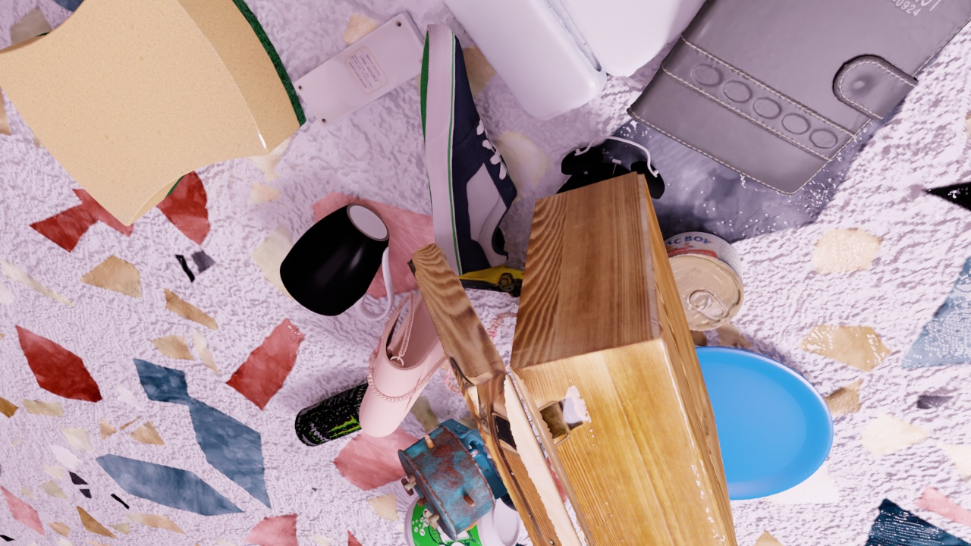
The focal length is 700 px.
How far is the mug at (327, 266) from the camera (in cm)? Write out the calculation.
Endpoints: (373, 211), (301, 305)
Real span ≈ 12.1 cm
Span in the image = sqrt((373 - 301)^2 + (305 - 211)^2) = 118 px
Distance from the camera = focal length * real span / span in the image = 700 * 12.1 / 118 = 71.8 cm
